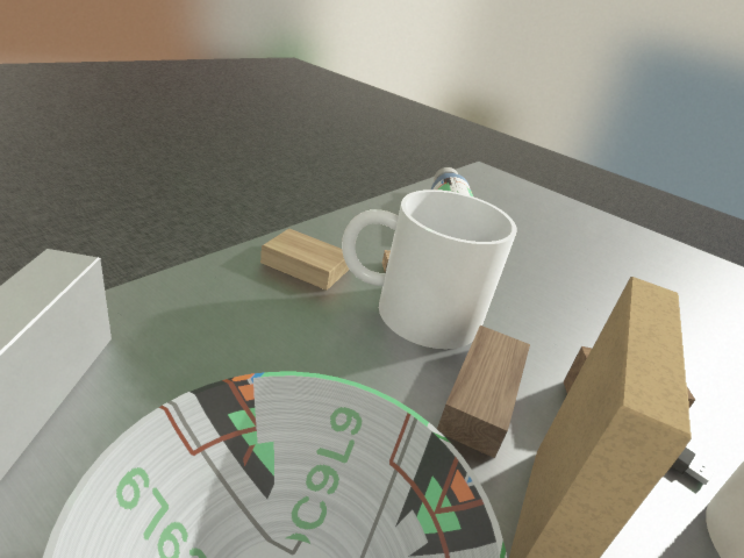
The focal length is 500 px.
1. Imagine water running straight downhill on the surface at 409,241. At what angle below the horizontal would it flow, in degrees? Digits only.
90
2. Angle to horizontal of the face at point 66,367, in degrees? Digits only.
90
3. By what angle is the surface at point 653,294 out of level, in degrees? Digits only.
0
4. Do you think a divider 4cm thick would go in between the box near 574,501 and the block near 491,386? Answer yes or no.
no
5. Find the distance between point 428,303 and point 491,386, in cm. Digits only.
7
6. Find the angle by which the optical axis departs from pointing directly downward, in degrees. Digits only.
58
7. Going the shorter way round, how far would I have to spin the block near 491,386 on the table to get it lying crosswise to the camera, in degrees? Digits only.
66
